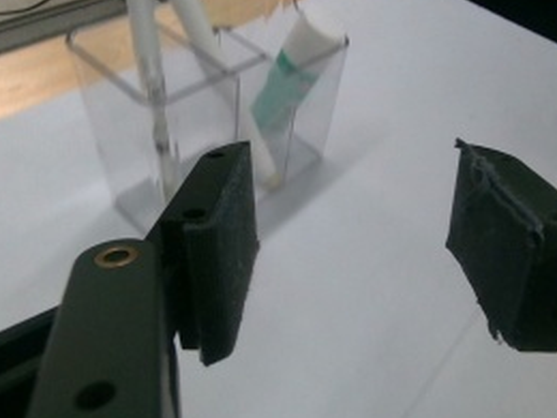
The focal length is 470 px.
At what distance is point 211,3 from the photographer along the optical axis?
0.255 m

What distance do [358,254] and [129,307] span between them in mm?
208

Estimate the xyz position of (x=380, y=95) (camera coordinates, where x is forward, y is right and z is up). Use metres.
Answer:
(0.371, 0.083, 0.091)

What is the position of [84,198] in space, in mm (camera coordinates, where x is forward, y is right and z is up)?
(277, -109, 6)

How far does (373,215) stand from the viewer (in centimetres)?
28.4

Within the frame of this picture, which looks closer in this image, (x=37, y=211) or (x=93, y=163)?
(x=37, y=211)

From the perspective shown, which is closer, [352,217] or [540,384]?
[540,384]

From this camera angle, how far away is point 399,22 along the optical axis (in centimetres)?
45.9

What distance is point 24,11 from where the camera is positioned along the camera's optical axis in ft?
5.211

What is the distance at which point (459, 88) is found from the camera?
38.9cm

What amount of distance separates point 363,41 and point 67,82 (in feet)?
0.823

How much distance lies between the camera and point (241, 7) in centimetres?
26.5

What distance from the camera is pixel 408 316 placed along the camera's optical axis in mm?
238

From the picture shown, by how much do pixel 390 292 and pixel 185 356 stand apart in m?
0.111

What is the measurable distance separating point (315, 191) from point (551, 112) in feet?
0.783

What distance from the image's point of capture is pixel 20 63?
39.2 centimetres

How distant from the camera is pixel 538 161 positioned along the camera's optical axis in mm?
334

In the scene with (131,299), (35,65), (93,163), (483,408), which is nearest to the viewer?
(131,299)

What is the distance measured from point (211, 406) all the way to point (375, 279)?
0.108m

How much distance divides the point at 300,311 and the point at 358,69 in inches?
9.42

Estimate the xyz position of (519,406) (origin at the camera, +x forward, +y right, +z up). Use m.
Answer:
(0.209, 0.116, -0.095)

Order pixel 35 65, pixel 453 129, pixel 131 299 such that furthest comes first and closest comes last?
pixel 35 65
pixel 453 129
pixel 131 299

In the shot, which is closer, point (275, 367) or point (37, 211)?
point (275, 367)
